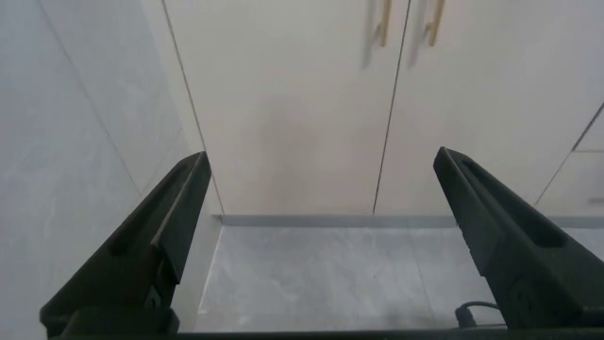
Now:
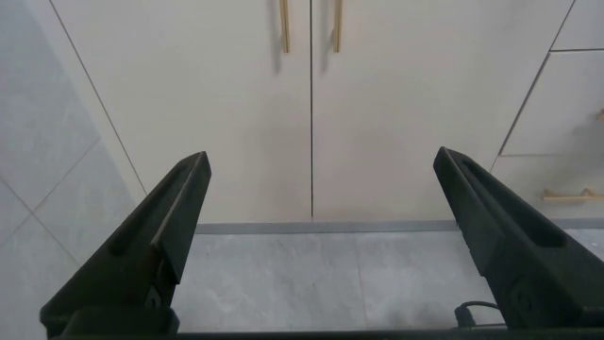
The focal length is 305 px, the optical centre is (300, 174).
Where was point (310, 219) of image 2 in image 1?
[371, 212]
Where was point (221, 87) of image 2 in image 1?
[309, 79]
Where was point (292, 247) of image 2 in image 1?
[348, 240]
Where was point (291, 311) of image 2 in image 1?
[354, 301]
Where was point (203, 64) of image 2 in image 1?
[296, 56]
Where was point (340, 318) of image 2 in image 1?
[404, 310]
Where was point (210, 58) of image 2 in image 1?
[305, 50]
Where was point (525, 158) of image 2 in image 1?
[597, 154]
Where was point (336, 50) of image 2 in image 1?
[431, 44]
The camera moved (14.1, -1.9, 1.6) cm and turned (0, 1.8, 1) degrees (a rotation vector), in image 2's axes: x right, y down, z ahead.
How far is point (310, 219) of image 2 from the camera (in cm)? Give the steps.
Same point in image 1: (371, 212)
Lens distortion: small
Without the rotation = (371, 212) rotated by (0, -1.8, -1) degrees = (362, 211)
Parallax in x = 362 - 310 = 52 px
Pixels from centre = 362 - 300 = 62 px
Depth = (focal length * move right - pixels from centre * move ahead) / parallax = (305 * 14.1 - 62 * 1.6) / 52 = (4300.5 - 99.2) / 52 = 4201.3 / 52 = 80.8 cm
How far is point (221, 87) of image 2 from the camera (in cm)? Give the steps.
Same point in image 1: (309, 79)
Lens distortion: small
Without the rotation = (309, 79) rotated by (0, -1.8, -1) degrees = (298, 79)
Parallax in x = 298 - 221 = 77 px
Pixels from centre = 298 - 300 = -2 px
Depth = (focal length * move right - pixels from centre * move ahead) / parallax = (305 * 14.1 - (-2) * 1.6) / 77 = (4300.5 - (-3.2)) / 77 = 4303.7 / 77 = 55.9 cm
